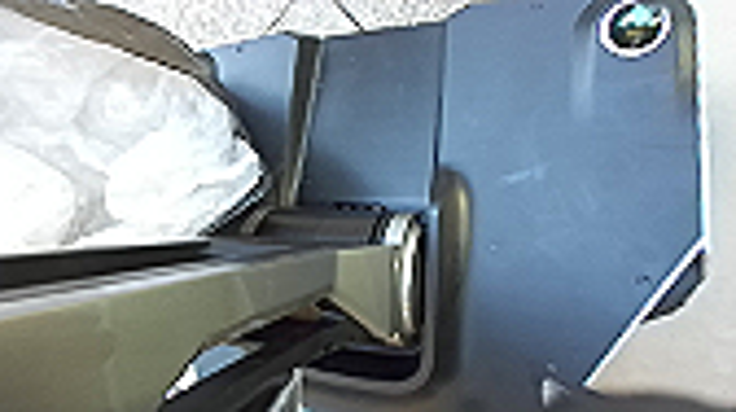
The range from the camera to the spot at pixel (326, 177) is 49.7 cm.
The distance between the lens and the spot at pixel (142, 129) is 27.8 cm.
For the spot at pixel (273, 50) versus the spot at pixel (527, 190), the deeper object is the spot at pixel (273, 50).
